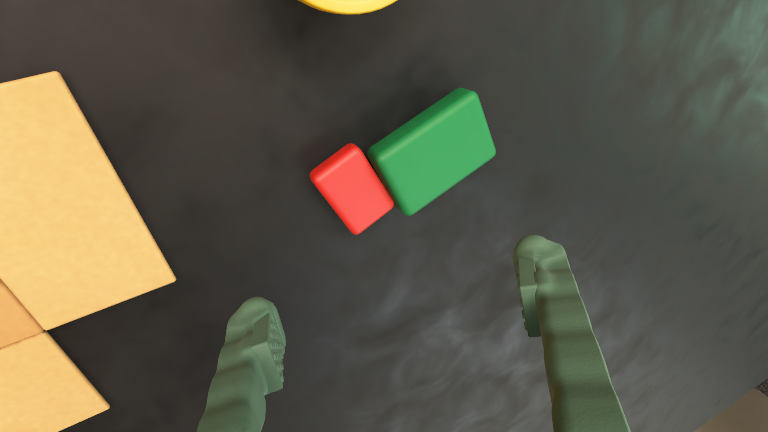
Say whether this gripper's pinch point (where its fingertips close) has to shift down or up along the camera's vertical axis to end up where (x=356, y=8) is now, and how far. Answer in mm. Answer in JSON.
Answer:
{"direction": "up", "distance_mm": 133}

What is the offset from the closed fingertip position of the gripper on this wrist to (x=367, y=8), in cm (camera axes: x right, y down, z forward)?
(-1.3, -13.4, 3.1)

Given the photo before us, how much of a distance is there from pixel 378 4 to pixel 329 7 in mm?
25

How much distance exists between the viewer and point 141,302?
0.912 feet

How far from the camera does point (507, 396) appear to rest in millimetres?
532

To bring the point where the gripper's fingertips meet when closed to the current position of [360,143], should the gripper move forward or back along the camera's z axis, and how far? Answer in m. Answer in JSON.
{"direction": "forward", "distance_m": 0.126}

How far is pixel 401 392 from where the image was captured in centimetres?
43.6

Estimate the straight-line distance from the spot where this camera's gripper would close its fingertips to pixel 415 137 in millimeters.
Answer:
145

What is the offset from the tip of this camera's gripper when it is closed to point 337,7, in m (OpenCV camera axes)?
(-0.027, -0.131, 0.025)

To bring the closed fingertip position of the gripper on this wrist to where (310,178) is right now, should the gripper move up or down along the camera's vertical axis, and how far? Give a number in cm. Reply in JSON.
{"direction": "up", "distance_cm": 5.8}

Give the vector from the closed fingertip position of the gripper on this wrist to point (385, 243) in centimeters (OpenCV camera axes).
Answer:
(-0.4, -0.9, 17.4)

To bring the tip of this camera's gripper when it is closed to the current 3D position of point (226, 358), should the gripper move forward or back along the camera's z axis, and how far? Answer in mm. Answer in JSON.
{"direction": "back", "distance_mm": 38}

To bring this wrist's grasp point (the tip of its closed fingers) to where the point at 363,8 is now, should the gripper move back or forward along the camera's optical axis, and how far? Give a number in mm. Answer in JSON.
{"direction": "forward", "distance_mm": 30}

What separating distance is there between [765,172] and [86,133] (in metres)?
0.774

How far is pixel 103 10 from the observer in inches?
8.16

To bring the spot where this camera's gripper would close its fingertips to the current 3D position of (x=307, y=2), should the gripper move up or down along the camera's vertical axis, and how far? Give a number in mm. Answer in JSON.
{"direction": "up", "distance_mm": 131}

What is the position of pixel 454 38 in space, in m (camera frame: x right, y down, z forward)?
(0.050, -0.127, 0.293)

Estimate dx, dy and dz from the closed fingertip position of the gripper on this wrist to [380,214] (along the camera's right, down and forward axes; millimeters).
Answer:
(-8, -33, 137)

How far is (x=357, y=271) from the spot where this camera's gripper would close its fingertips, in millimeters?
176

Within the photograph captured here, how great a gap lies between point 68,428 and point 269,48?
301 mm
